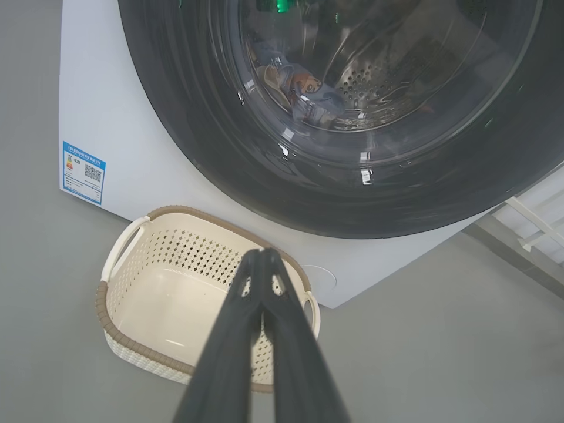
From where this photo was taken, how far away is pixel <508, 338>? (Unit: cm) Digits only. 92.5
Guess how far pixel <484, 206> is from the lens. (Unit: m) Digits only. 0.340
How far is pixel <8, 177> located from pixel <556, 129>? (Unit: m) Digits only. 0.744
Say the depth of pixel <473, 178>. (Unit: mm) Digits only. 325
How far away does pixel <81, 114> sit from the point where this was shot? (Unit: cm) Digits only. 35.3
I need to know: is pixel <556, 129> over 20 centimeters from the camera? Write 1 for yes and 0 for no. 1
